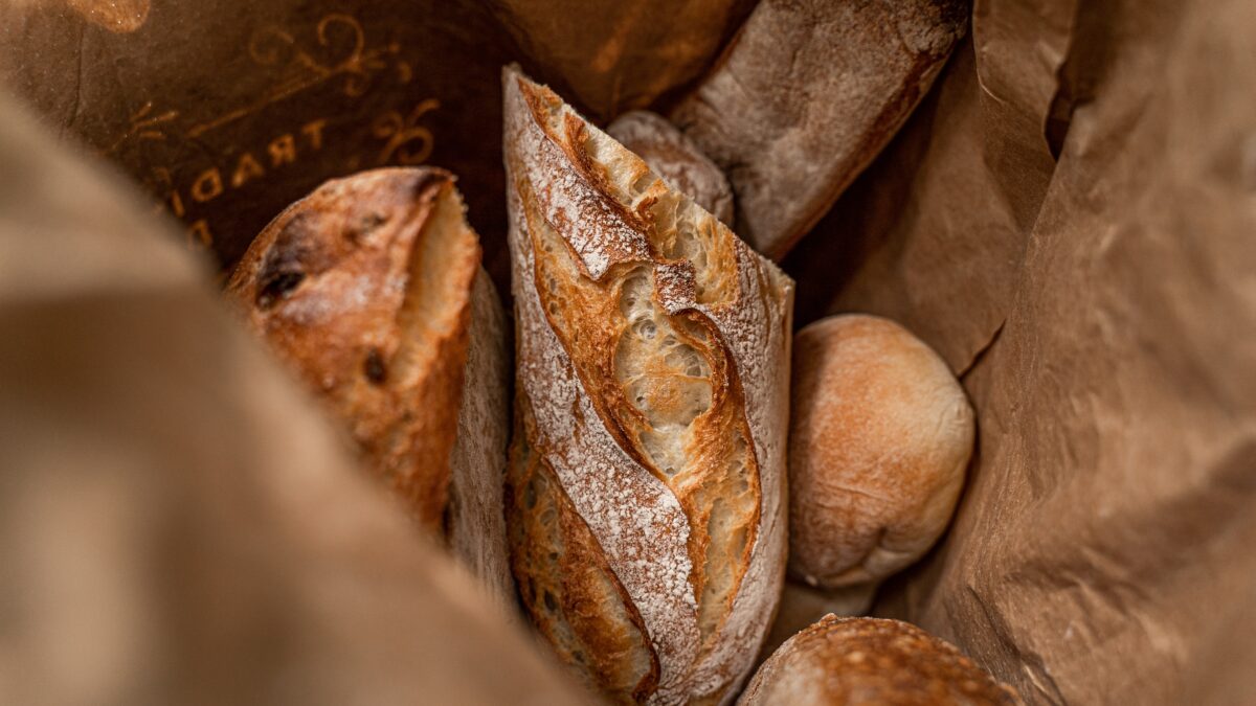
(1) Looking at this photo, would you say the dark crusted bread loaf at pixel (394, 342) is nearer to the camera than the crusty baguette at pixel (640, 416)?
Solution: yes
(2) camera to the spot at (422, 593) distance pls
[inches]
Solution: roughly 8.9 in
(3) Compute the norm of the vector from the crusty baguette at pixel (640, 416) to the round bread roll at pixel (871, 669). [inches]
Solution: roughly 3.8 in
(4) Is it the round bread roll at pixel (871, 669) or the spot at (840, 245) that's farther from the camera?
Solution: the spot at (840, 245)
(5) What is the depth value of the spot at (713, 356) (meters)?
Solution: roughly 0.340 m
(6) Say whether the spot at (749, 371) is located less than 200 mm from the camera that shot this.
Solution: no
